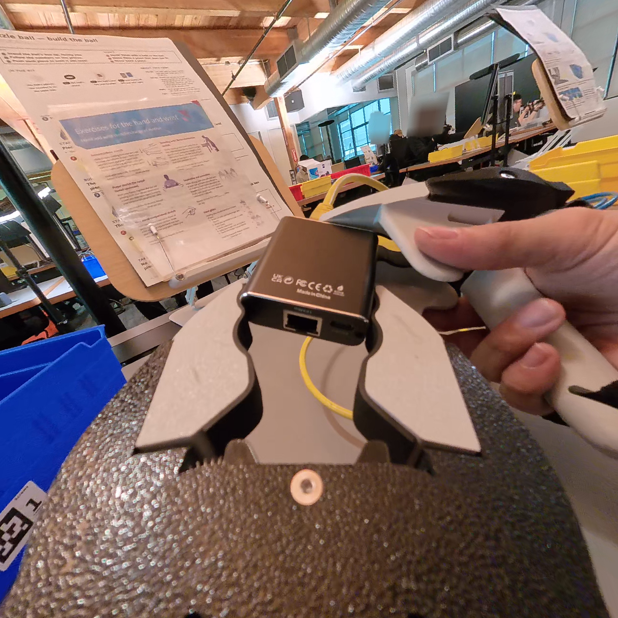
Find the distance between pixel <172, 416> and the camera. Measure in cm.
6.5

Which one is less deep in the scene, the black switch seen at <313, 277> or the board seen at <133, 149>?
black switch

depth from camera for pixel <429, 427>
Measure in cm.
6.3

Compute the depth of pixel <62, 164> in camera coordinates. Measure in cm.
35.6

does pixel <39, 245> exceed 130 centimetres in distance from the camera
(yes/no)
yes

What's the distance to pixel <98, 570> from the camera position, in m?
0.040

